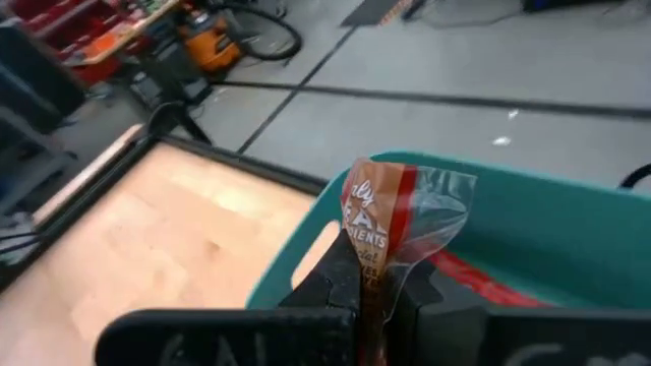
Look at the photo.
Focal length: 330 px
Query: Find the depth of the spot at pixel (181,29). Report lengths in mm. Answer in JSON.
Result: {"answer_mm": 2774}
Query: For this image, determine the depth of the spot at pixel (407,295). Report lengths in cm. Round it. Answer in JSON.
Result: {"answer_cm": 6}
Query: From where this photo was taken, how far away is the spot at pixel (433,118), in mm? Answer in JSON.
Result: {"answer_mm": 1595}
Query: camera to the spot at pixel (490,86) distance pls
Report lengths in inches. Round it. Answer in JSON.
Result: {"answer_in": 63}
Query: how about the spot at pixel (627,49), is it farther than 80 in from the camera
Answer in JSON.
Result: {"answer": false}
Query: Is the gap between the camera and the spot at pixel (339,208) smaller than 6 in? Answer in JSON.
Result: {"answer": false}
